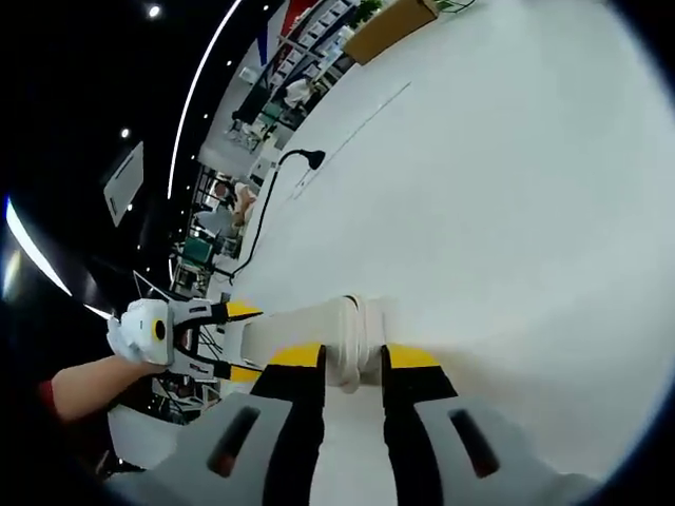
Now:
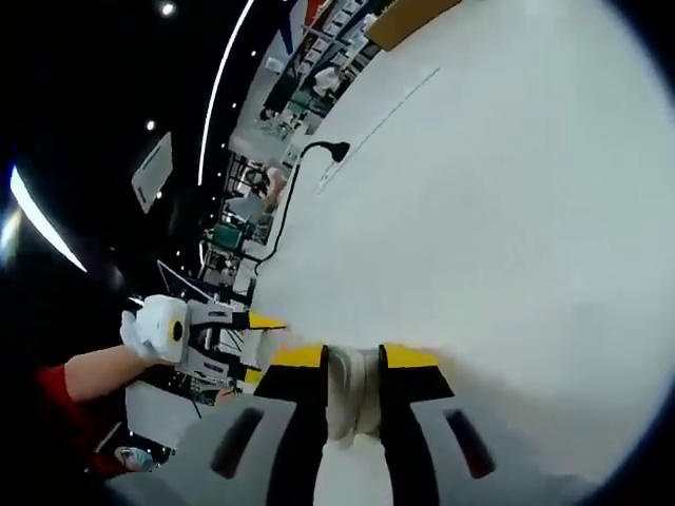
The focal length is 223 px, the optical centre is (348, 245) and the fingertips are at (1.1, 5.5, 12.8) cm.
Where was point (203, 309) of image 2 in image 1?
[183, 307]
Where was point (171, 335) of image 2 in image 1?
[155, 334]
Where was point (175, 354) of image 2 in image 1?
[161, 354]
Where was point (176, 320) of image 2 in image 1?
[158, 319]
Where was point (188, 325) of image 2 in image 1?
[170, 325]
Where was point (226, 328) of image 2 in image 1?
[206, 324]
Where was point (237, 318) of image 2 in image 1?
[216, 311]
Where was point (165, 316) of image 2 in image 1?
[147, 316]
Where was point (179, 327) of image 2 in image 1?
[162, 326]
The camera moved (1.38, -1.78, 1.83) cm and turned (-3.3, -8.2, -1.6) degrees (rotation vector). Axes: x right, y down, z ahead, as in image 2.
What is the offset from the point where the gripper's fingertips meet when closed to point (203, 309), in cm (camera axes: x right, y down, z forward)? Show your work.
Match in image 1: (183, 307)
Lens distortion: too large to triangulate
Estimated depth ≈ 23.2 cm
Right of the camera ≈ -18.6 cm
Down from the camera ≈ 8.1 cm
From the fingertips = (right, down, depth) − fingertips = (-18.6, 8.1, 23.2) − (1.1, 5.5, 12.8) = (-19.7, 2.6, 10.4) cm
Between the fingers? no
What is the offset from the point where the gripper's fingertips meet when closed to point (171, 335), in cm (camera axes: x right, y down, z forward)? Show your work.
Match in image 1: (155, 334)
Lens distortion: too large to triangulate
Estimated depth ≈ 16.1 cm
Right of the camera ≈ -18.3 cm
Down from the camera ≈ 9.3 cm
From the fingertips = (right, down, depth) − fingertips = (-18.3, 9.3, 16.1) − (1.1, 5.5, 12.8) = (-19.4, 3.8, 3.3) cm
Between the fingers? no
